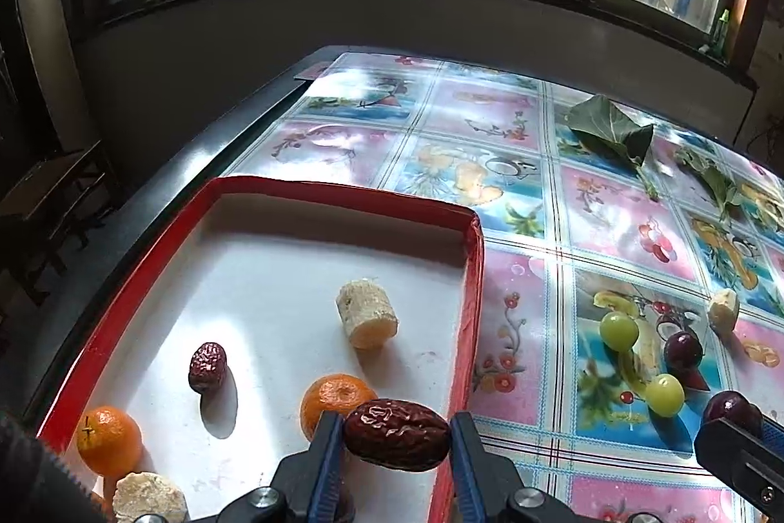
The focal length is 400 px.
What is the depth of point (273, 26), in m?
1.033
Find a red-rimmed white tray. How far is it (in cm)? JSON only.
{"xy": [469, 297], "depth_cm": 22.0}
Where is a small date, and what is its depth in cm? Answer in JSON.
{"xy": [207, 366], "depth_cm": 18.5}
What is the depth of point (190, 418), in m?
0.185
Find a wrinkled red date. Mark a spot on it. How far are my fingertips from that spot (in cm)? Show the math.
Where the fingertips would meet: at (396, 423), depth: about 13.1 cm
Wrinkled red date: at (398, 434), depth: about 11.2 cm
Forward = object depth - fingertip depth = 11.2 - 13.1 = -1.9 cm
Right of the fingertips: about 0.1 cm
Down from the fingertips: about -0.2 cm
Distance = sqrt(forward^2 + right^2 + down^2) = sqrt((-1.9)^2 + 0.1^2 + (-0.2)^2) = 1.9 cm
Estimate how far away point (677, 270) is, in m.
0.272
